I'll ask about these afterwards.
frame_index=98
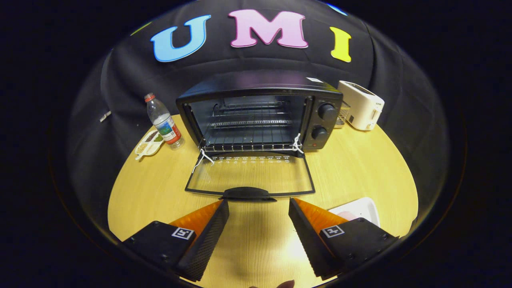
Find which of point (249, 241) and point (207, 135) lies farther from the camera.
Point (207, 135).

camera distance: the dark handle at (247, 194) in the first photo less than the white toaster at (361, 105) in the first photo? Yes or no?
Yes.

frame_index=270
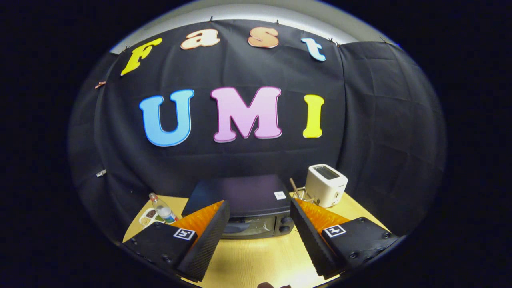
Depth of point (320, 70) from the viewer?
69 centimetres.

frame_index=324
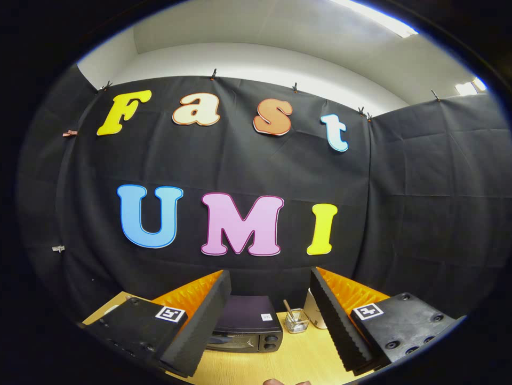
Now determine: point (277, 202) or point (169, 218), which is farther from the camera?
Point (277, 202).

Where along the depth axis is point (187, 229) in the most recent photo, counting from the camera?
69 centimetres.

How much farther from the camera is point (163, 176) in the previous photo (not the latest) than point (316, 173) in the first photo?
30 centimetres.

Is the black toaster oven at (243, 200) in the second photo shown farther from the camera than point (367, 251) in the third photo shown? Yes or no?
No.

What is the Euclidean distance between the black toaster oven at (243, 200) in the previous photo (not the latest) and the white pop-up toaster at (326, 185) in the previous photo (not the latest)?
36 centimetres.

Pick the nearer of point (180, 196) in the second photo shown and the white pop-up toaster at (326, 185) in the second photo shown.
The white pop-up toaster at (326, 185) in the second photo shown.

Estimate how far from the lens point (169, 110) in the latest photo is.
71 centimetres.

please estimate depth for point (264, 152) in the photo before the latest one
74 centimetres.

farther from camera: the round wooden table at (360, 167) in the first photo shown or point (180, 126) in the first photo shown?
Point (180, 126) in the first photo shown.

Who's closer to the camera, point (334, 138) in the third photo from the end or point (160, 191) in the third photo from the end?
Point (160, 191) in the third photo from the end.

